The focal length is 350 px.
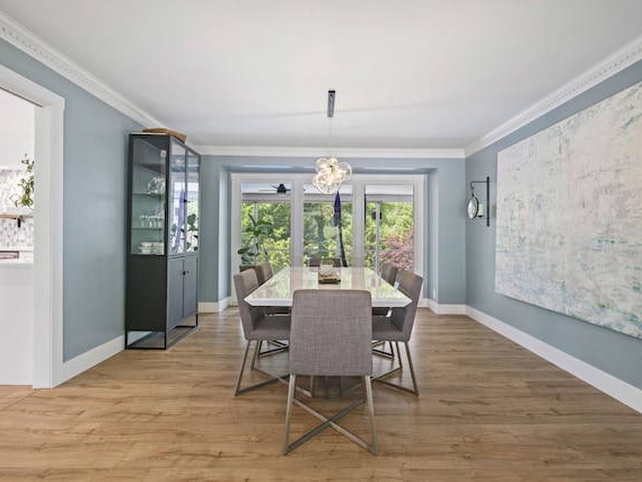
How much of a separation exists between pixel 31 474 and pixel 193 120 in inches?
131

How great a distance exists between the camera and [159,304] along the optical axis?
11.6ft

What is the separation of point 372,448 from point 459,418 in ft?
2.28

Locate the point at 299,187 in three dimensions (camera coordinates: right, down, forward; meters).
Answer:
(-0.34, -0.85, 5.61)

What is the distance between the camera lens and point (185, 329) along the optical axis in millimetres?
4279

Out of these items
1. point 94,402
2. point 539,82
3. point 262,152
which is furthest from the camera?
point 262,152

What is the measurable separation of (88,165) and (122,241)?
0.82 meters

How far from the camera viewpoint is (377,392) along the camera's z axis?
8.32 feet

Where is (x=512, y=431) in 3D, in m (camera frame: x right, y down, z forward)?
(1.12, 1.11, 2.01)

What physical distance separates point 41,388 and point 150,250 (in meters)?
1.44

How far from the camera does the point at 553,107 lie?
3.15 meters

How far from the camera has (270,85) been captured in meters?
2.98

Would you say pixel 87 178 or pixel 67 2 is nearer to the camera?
pixel 67 2

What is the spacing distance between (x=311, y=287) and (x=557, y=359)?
2.34 meters

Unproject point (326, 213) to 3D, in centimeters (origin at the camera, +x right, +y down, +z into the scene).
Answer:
(10, -44, 564)

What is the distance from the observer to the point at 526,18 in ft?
6.61

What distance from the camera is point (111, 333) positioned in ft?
10.9

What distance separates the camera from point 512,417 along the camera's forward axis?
217cm

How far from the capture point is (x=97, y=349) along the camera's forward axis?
311 cm

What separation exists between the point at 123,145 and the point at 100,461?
2.80m

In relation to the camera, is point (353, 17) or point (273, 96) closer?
point (353, 17)

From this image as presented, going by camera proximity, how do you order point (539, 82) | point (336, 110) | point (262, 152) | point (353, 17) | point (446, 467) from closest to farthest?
1. point (446, 467)
2. point (353, 17)
3. point (539, 82)
4. point (336, 110)
5. point (262, 152)

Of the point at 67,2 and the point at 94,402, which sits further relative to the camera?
the point at 94,402
